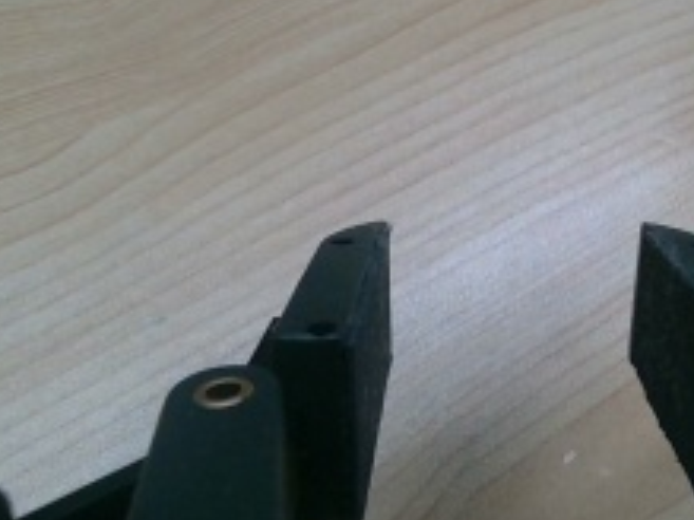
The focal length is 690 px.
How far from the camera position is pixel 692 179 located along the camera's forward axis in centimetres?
15.6

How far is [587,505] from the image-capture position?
0.122m

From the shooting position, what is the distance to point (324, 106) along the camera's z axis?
0.574ft

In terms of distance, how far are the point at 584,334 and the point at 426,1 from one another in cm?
10.8

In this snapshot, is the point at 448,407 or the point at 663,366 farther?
the point at 448,407

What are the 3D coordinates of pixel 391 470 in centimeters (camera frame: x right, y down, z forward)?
(0.9, 3.9, 12.8)

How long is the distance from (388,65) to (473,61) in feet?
0.075

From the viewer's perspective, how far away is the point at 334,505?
0.079 metres

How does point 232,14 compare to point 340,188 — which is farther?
point 232,14

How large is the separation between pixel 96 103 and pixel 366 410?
129mm

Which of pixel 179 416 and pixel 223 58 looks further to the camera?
pixel 223 58

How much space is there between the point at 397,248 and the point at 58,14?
0.119 meters

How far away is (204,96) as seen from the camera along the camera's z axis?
7.04 inches

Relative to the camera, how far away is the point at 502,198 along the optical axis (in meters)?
0.157

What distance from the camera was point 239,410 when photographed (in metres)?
0.069

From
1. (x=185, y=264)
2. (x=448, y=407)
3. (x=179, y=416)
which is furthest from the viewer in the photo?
(x=185, y=264)

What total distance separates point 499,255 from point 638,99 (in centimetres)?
6.2

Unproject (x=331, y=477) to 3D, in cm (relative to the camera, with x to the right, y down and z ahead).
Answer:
(-0.2, 2.4, 7.8)

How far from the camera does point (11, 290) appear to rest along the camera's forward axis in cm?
15.4

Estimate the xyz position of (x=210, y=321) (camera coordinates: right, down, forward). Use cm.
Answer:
(-2.7, 1.3, 14.7)

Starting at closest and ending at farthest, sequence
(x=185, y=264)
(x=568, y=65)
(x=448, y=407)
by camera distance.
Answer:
(x=448, y=407), (x=185, y=264), (x=568, y=65)

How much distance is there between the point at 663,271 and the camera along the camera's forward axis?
0.086 meters

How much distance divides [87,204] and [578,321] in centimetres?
11.2
